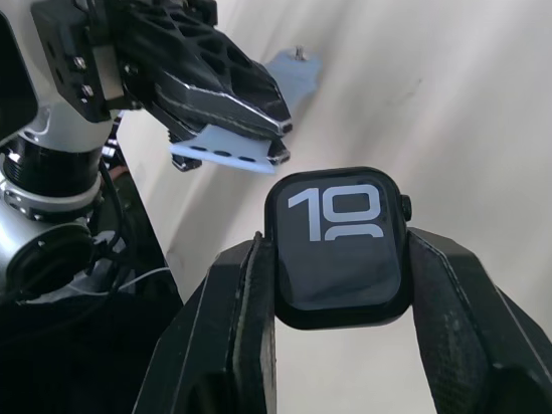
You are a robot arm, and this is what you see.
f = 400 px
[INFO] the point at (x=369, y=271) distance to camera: 9.0 cm
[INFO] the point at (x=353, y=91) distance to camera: 22.1 cm
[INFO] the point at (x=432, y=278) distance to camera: 7.9 cm
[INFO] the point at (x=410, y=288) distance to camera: 8.9 cm
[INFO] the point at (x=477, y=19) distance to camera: 16.8 cm
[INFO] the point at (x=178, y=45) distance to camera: 12.5 cm
